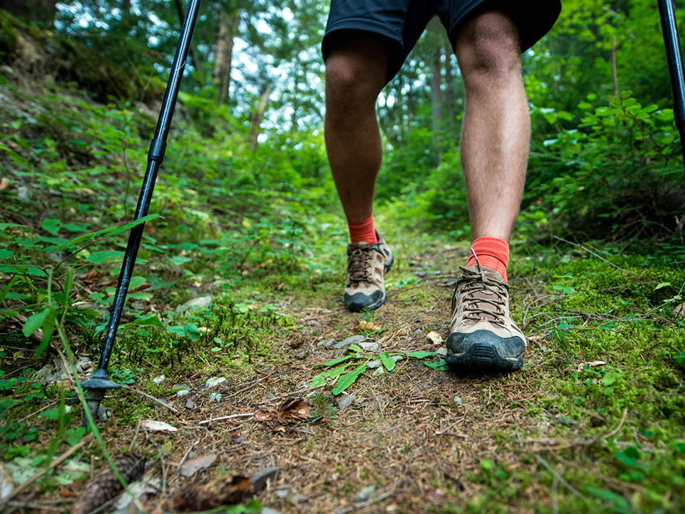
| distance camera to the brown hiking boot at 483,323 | 624 mm |
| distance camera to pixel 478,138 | 770 mm |
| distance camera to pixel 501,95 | 755 mm |
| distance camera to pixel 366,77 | 845 mm |
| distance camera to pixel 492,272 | 683 mm |
